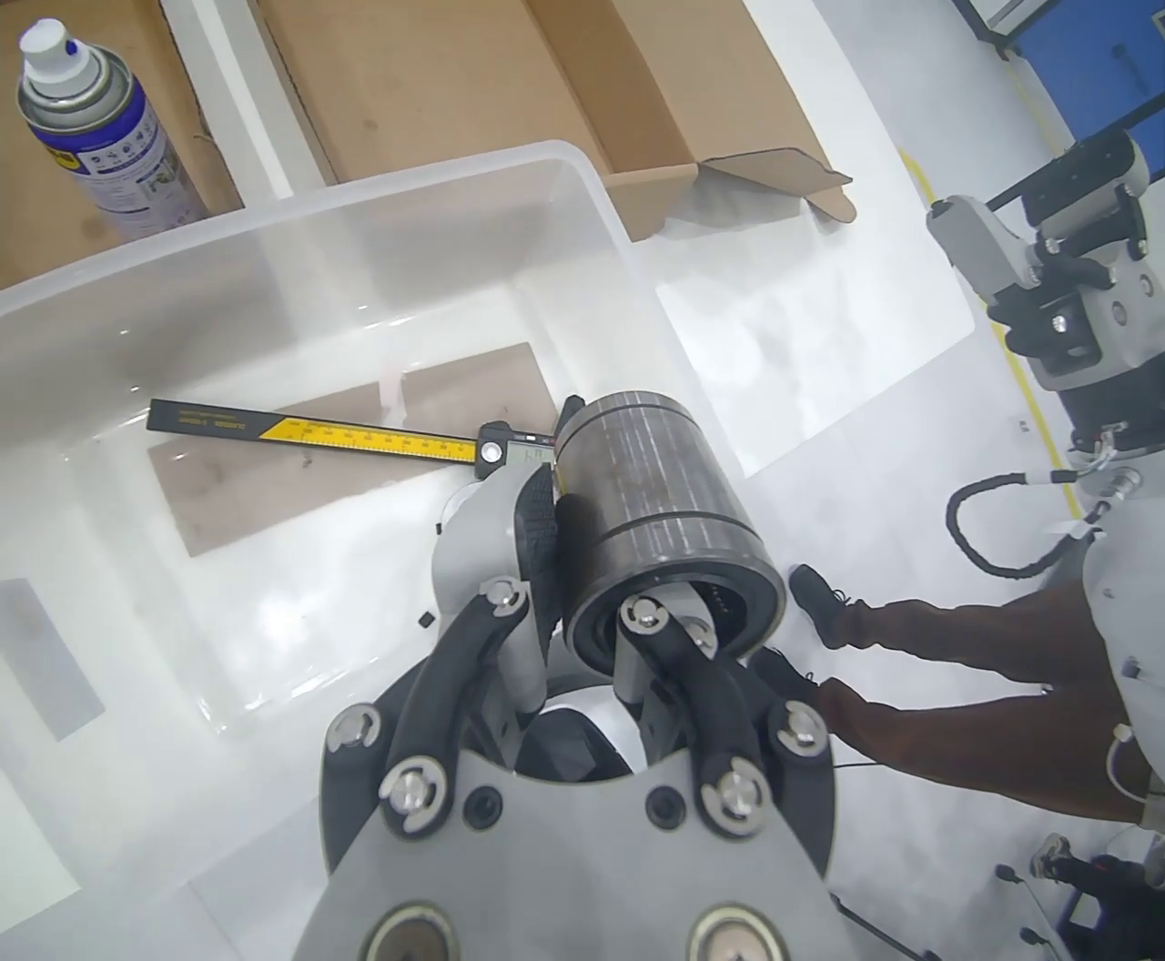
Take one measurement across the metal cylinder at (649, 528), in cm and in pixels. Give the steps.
Physical span ≈ 4.8 cm
Edge pixels: (559, 541), (747, 515)
Span in pixels = √((747 − 559)² + (541 − 515)²) = 190 px
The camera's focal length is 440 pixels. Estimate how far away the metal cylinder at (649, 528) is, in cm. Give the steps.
Distance from the camera = focal length × physical span / span in pixels = 440 × 4.8 / 190 = 11.1 cm
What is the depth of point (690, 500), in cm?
10.6
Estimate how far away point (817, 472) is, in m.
1.38
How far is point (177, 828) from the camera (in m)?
0.20
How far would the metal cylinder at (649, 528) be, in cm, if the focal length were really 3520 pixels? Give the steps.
Distance from the camera = focal length × physical span / span in pixels = 3520 × 4.8 / 190 = 88.9 cm
